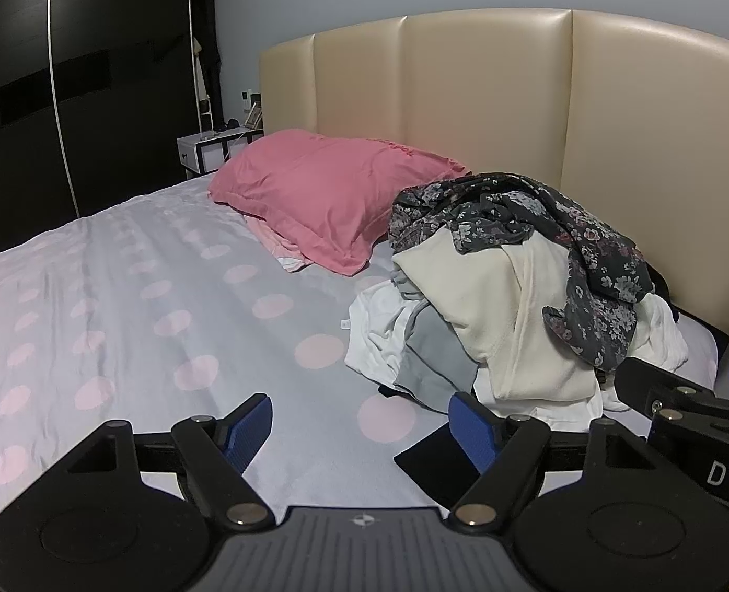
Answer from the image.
Of the pink pillow at (319, 194) and the padded cream headboard at (518, 94), the one farther from the camera is the pink pillow.
Depth-wise, of the bed at (152, 324) and the spot at pixel (152, 363), the nearer is the spot at pixel (152, 363).
Of the spot at pixel (81, 427) and the spot at pixel (185, 86), the shallower in depth is the spot at pixel (81, 427).
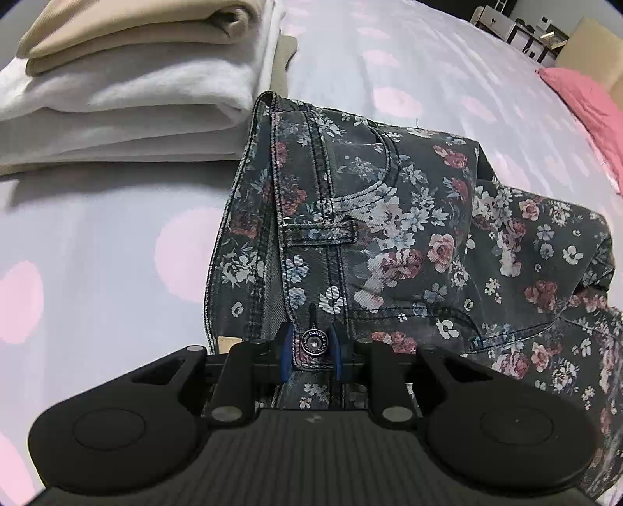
Of the spot at pixel (175, 201) and the metal button at (314, 343), the one farther from the camera is the spot at pixel (175, 201).
Depth-wise, of the spot at pixel (199, 351) and the spot at pixel (333, 415), the nearer is the spot at pixel (333, 415).
Of the spot at pixel (460, 313) and the spot at pixel (513, 420), the shallower in depth is the spot at pixel (513, 420).
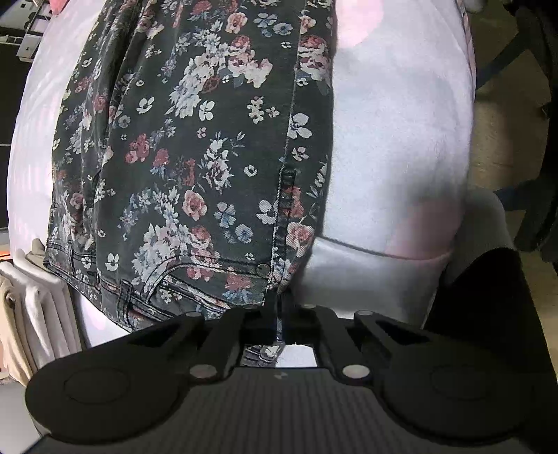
Of the spot at pixel (179, 148) and the pale lavender sheet at (401, 147), the one farther from the camera is the spot at pixel (179, 148).
Depth-wise, of the spot at pixel (254, 71) and the spot at pixel (430, 349), the nearer is the spot at pixel (430, 349).
Of the spot at pixel (355, 158) and the spot at pixel (80, 310), the shallower in depth is the spot at pixel (355, 158).
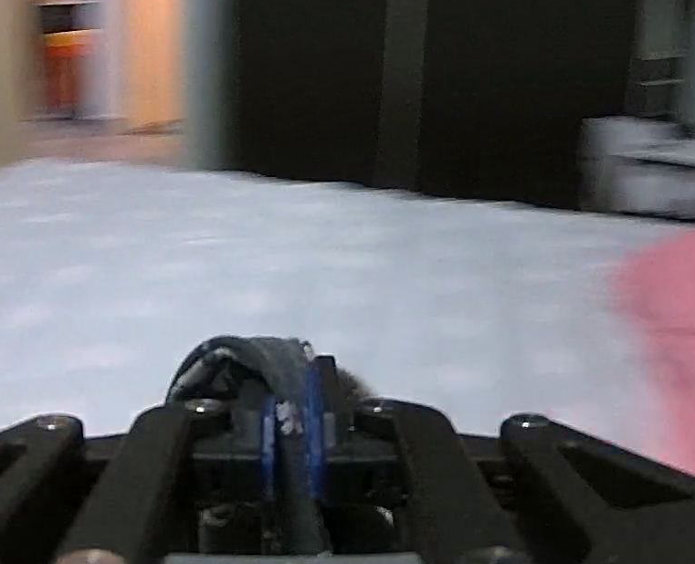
Of the spot at pixel (389, 249) and the spot at pixel (654, 211), the one farther from the camera is the spot at pixel (654, 211).
Depth-wise, of the spot at pixel (625, 287) and the spot at pixel (145, 496), the nearer is the spot at pixel (145, 496).
Of the spot at pixel (226, 308) and the spot at pixel (266, 145), the shallower in depth is the spot at pixel (226, 308).
